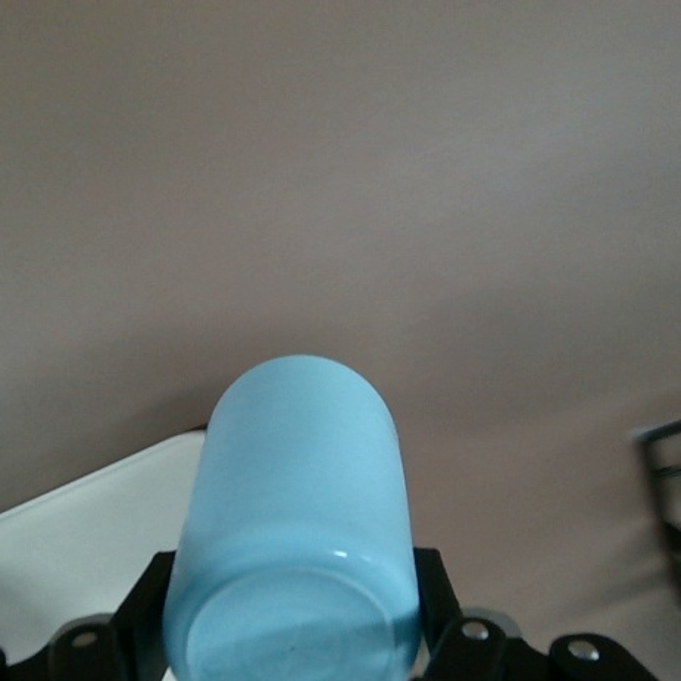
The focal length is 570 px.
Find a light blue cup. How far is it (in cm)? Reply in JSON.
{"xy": [291, 602], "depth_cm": 11.5}
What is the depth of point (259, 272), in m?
0.321
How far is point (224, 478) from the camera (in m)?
0.140
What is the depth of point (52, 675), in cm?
10.0
